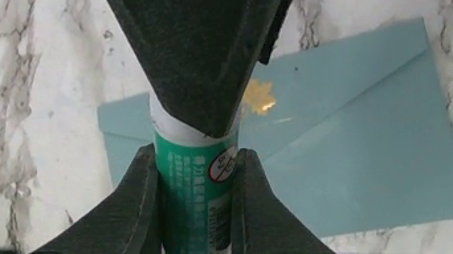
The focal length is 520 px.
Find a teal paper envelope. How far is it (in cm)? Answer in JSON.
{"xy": [352, 142], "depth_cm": 29.9}
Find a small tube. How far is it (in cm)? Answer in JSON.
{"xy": [194, 162], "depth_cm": 11.2}
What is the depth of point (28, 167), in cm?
39.2
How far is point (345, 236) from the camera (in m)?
0.300
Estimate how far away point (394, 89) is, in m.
0.292
